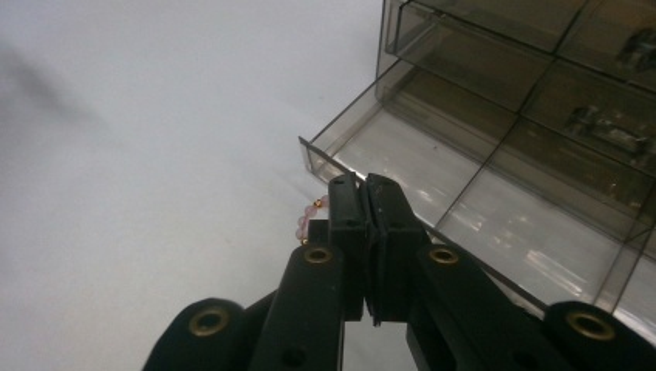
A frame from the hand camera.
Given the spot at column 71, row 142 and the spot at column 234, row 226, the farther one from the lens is the spot at column 71, row 142.
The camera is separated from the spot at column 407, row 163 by 194 mm.
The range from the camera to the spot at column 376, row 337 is 148 mm.
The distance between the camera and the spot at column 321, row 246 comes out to 75 mm.
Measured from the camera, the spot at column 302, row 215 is 179 mm away.
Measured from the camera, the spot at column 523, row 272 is 158 mm away.
